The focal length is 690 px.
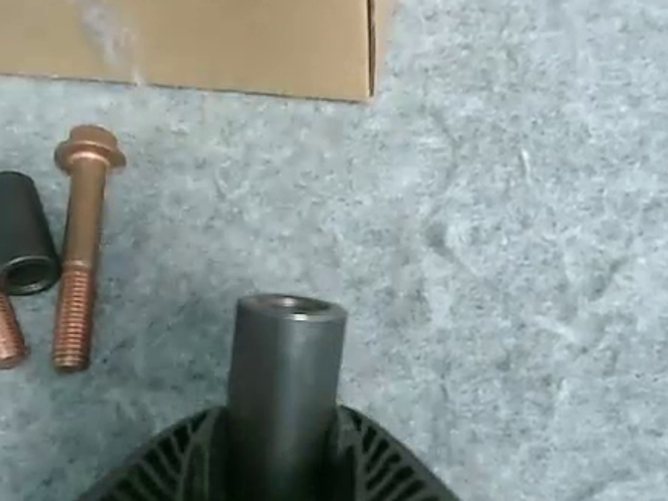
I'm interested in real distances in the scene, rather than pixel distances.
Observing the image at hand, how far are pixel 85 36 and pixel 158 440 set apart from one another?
0.496 ft

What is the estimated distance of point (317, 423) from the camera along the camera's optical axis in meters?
0.115

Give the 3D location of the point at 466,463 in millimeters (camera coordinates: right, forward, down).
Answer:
(32, 164, 51)

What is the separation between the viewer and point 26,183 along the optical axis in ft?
0.675

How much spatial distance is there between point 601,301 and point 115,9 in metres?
0.157

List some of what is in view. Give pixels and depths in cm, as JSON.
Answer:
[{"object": "dark sleeve", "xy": [287, 365], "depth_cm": 11.1}]

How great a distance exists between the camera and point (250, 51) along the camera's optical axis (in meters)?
0.207

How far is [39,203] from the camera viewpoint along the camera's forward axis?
8.09 inches

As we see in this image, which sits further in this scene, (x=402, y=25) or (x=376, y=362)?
(x=402, y=25)

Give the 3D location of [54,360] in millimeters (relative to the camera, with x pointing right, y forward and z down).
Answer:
(-75, 182, 29)

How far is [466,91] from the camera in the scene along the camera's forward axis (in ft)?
0.740

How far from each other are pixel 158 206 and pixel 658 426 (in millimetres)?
149

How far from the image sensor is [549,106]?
0.220 metres

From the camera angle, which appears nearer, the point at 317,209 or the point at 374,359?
the point at 374,359

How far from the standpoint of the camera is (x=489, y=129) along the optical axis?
0.710 feet

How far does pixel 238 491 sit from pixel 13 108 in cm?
17.7

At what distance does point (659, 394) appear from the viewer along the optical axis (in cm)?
17.0
